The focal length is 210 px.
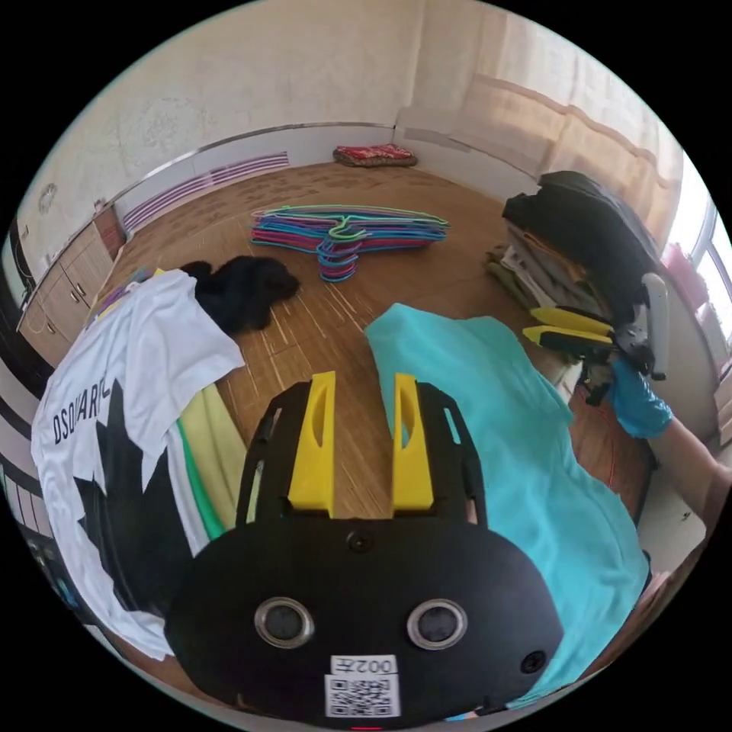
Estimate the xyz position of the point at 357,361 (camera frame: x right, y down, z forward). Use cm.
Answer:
(-1.9, -1.6, 29.5)

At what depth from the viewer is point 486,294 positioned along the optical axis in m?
0.411

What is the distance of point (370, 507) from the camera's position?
0.667ft

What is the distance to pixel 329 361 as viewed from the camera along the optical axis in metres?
0.291

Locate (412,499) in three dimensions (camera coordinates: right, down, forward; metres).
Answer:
(0.013, 0.040, 0.061)

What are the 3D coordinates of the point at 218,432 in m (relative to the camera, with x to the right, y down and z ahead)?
(-0.174, 0.067, 0.205)

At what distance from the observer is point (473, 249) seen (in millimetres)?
522

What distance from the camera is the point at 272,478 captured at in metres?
0.065

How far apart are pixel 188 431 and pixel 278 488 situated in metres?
0.209

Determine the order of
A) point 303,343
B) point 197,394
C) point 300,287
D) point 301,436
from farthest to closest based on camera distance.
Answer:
point 300,287 > point 303,343 > point 197,394 > point 301,436

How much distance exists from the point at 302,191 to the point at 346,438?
1.045 metres

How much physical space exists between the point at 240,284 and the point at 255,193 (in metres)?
0.955

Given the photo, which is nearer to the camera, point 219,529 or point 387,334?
point 219,529

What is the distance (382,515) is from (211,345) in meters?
0.306

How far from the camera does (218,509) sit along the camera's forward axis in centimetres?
15.1

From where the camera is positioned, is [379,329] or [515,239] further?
[515,239]

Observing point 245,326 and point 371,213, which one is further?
point 371,213

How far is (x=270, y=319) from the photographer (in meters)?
0.323

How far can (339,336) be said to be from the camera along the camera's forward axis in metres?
0.314

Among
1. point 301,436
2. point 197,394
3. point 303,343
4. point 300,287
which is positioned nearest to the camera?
point 301,436

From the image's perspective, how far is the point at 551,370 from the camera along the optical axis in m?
0.325

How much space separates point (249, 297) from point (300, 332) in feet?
0.327

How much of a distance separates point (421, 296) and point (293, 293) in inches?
9.16
